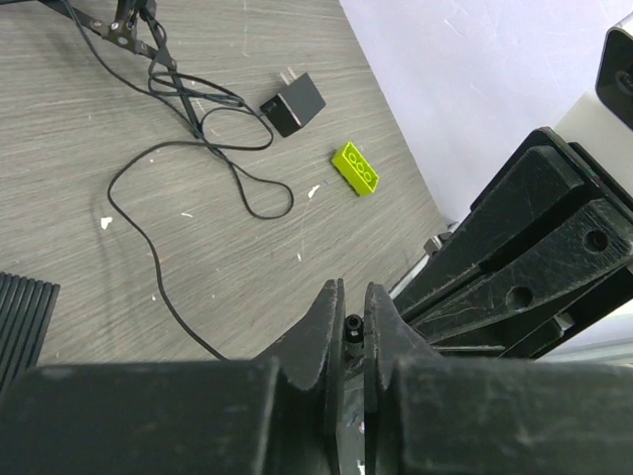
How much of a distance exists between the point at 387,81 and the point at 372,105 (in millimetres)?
78

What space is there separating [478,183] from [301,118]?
0.354 meters

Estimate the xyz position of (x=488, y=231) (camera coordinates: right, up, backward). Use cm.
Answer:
(6.6, 0.2, -16.0)

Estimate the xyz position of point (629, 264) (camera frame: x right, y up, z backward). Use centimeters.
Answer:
(11.4, -1.0, -14.7)

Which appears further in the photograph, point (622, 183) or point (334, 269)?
point (334, 269)

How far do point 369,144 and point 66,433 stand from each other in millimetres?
618

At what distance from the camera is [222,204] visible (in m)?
0.399

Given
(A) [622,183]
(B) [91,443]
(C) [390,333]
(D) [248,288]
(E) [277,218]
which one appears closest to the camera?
(B) [91,443]

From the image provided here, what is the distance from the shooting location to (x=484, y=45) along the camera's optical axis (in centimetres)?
62.0

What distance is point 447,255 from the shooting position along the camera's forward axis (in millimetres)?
167

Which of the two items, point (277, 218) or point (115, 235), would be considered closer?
point (115, 235)

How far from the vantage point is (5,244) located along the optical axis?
0.902 ft

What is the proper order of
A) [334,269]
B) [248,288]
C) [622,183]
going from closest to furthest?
[622,183]
[248,288]
[334,269]

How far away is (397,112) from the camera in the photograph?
0.724 meters

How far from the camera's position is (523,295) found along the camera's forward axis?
0.154m

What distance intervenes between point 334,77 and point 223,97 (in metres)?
0.226

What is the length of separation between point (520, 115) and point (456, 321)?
0.571m

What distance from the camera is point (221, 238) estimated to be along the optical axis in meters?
0.387

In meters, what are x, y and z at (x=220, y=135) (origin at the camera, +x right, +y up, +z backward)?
(-0.090, 0.097, -0.425)

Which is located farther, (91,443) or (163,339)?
(163,339)

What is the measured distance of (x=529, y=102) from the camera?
611 mm

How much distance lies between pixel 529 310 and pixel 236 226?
11.35 inches

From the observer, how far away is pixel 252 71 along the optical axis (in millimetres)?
490
